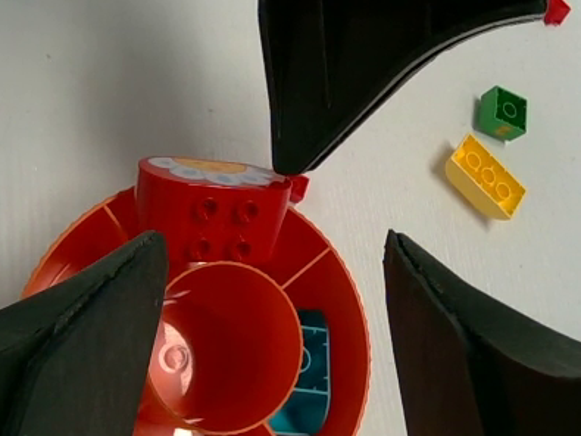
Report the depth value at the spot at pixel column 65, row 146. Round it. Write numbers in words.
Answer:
Thirty-three centimetres
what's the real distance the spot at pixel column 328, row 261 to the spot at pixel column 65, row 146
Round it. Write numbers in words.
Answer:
Seventeen centimetres
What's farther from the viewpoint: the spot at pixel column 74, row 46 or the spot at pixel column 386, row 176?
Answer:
The spot at pixel column 386, row 176
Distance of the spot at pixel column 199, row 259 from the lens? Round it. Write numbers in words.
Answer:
Twenty-three centimetres
